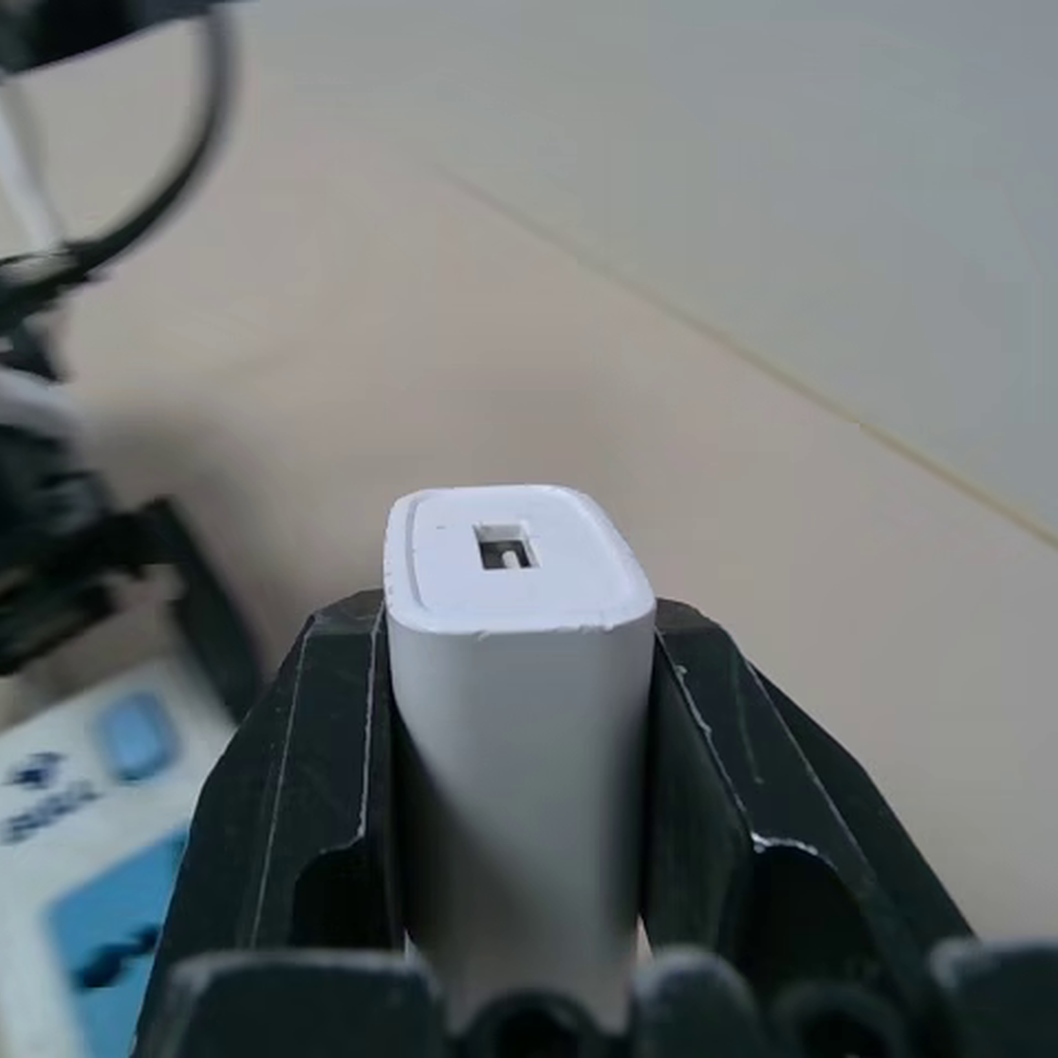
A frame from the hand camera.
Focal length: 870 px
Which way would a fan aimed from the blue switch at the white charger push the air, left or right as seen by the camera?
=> right
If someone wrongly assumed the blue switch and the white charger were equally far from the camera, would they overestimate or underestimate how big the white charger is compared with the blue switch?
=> overestimate
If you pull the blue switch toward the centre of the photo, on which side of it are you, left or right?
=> right
